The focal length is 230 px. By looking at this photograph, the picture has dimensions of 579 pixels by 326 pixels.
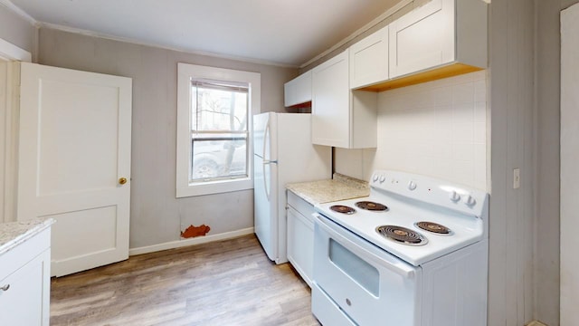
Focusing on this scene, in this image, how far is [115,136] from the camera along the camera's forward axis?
2.37m

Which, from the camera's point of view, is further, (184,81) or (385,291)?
(184,81)

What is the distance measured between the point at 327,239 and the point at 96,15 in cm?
268

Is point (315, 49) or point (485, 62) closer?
point (485, 62)

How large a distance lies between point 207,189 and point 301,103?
1.58 metres

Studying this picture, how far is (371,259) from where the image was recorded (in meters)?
1.20

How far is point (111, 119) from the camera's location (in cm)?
235

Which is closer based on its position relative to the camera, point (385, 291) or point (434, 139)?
point (385, 291)

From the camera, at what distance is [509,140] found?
1.36 meters

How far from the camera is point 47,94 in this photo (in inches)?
81.7

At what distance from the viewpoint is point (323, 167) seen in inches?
104

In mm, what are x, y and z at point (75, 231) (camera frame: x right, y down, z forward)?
(-2068, 660, 2258)

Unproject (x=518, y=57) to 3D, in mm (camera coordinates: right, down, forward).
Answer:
(1368, -629, 1394)

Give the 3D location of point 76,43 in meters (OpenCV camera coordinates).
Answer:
(-2.10, -1.18, 2.30)

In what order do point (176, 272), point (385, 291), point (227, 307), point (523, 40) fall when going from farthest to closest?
point (176, 272)
point (227, 307)
point (523, 40)
point (385, 291)

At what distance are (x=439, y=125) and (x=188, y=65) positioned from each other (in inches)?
104

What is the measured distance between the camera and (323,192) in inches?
83.1

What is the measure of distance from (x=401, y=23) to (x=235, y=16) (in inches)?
53.4

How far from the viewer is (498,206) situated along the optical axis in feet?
4.31

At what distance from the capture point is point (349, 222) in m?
1.41

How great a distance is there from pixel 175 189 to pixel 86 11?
1820mm

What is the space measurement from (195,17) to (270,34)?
2.33ft

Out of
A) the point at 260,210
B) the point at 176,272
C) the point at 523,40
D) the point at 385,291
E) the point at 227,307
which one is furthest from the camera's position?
the point at 260,210
